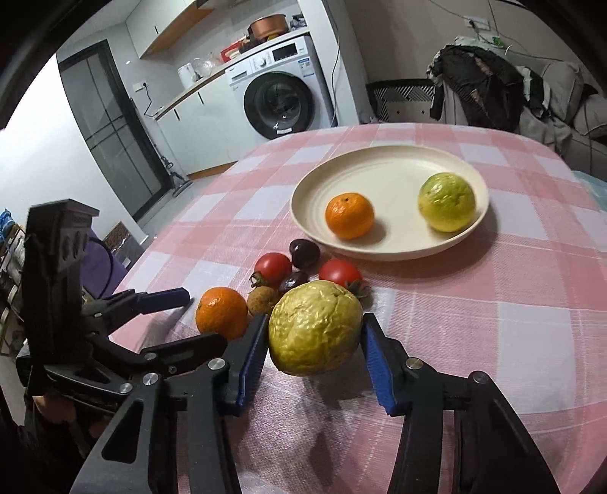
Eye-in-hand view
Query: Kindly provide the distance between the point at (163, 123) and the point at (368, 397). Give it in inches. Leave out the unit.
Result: 97.7
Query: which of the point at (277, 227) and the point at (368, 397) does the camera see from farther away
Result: point at (277, 227)
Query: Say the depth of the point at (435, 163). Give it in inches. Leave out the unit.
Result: 9.2
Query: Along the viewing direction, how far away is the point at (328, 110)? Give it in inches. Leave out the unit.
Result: 43.3
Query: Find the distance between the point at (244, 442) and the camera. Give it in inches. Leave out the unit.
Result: 4.3
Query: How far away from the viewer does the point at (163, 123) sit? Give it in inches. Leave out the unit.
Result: 61.6
